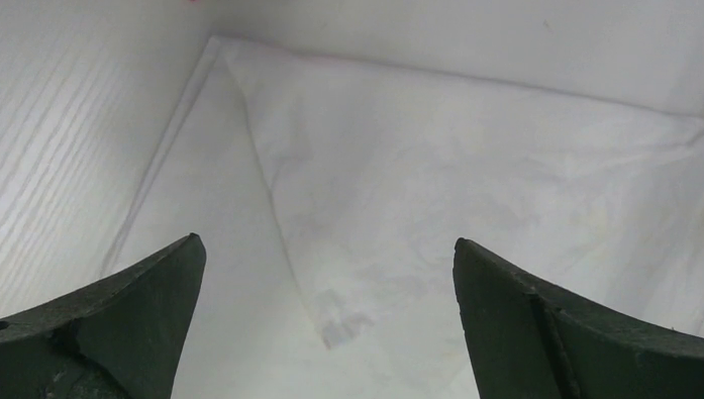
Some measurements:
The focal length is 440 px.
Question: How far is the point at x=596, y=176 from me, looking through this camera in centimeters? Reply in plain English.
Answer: I'd say 39 centimetres.

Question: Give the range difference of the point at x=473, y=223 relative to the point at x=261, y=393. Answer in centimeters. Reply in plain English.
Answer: 5 centimetres, approximately.

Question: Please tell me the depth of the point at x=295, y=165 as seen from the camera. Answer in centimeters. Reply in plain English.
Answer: About 27 centimetres from the camera.

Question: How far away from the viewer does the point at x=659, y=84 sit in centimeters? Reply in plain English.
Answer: About 40 centimetres from the camera.

